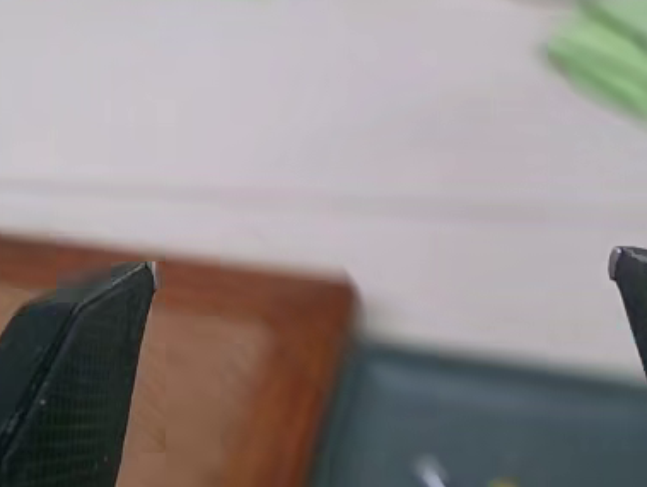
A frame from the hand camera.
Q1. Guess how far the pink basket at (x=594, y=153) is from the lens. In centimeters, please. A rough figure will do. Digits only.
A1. Not visible.

